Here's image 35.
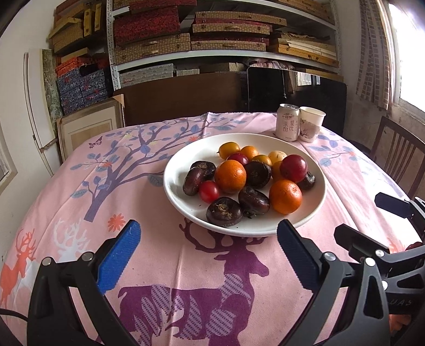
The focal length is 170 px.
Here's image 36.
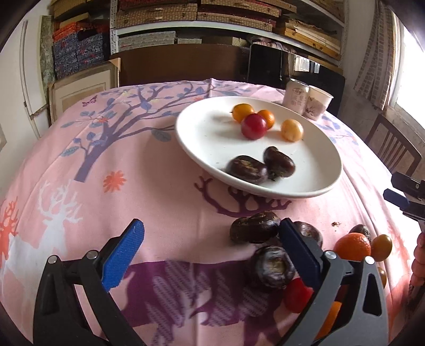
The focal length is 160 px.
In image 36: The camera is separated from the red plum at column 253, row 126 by 0.225m.
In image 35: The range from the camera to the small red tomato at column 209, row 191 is 0.217m.
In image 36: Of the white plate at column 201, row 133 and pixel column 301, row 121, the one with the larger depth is pixel column 301, row 121.
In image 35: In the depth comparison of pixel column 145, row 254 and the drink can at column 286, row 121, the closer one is pixel column 145, row 254.
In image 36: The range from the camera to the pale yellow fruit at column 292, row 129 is 0.240m.
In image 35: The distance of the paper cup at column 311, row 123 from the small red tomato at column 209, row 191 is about 0.328m.
